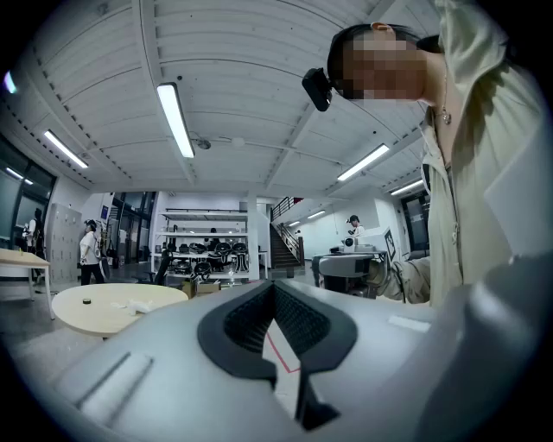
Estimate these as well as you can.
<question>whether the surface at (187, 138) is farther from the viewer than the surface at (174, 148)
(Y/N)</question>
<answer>N.</answer>
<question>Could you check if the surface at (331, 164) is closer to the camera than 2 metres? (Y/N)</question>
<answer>N.</answer>
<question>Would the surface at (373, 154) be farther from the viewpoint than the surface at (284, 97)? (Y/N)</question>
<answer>Y.</answer>
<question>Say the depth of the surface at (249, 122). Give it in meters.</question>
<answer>1.65</answer>
